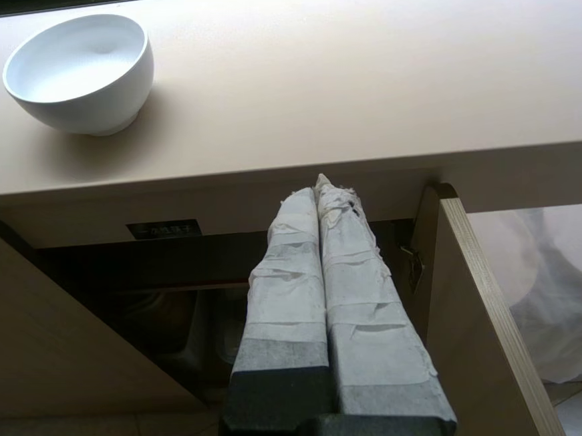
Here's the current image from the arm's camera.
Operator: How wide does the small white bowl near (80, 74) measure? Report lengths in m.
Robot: About 0.117 m
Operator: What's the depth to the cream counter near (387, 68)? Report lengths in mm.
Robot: About 383 mm
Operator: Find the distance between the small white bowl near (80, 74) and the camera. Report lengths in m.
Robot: About 0.388 m
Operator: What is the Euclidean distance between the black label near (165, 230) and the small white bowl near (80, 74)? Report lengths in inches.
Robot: About 6.3 in
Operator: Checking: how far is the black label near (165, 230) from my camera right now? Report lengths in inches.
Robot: About 16.4 in
